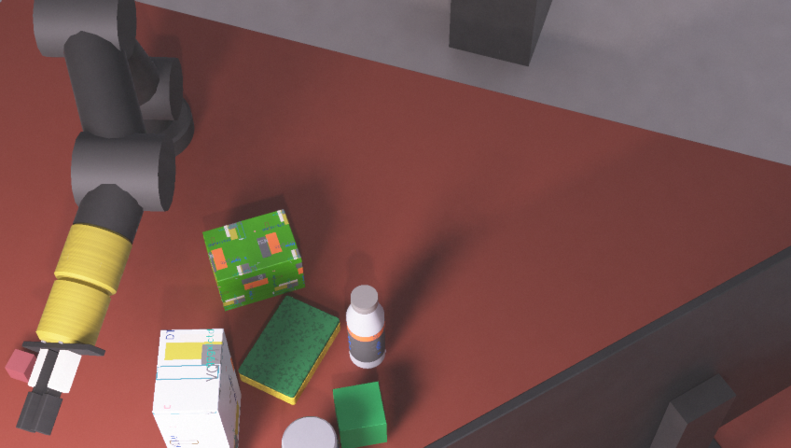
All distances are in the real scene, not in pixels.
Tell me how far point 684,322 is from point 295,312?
59.6 centimetres

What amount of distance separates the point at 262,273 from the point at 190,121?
0.913 ft

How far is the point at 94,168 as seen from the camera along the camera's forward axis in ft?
3.819

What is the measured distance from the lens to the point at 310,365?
1.347 m

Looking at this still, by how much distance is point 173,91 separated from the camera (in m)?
1.472

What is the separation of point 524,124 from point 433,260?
25.0cm

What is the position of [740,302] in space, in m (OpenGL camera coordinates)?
(0.276, -0.063, -0.935)

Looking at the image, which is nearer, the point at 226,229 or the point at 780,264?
the point at 780,264

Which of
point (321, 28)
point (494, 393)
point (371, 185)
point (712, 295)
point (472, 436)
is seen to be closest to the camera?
point (472, 436)

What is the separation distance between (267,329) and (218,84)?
0.409 m

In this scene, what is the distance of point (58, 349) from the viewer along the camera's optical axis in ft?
3.732

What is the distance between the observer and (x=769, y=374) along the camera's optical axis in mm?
1164

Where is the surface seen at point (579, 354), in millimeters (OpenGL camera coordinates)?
(218, -154, -1380)

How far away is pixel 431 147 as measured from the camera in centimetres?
155.3

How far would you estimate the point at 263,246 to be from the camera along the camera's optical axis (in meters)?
1.383

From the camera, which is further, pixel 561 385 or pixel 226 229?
pixel 226 229

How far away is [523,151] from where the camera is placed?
154.7cm

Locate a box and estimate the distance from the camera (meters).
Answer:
(197, 390), 1.182 meters
